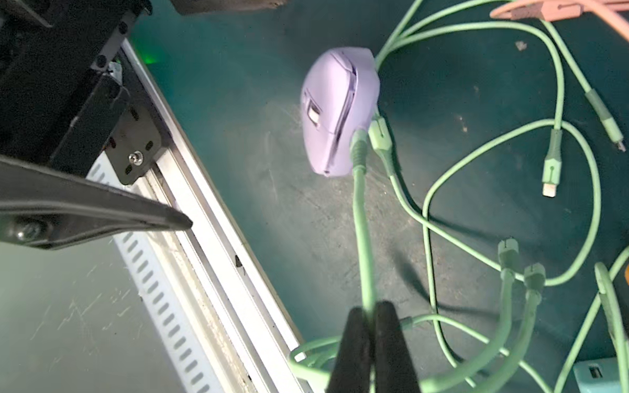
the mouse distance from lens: 6.7 inches.
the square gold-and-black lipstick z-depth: No square gold-and-black lipstick in view.
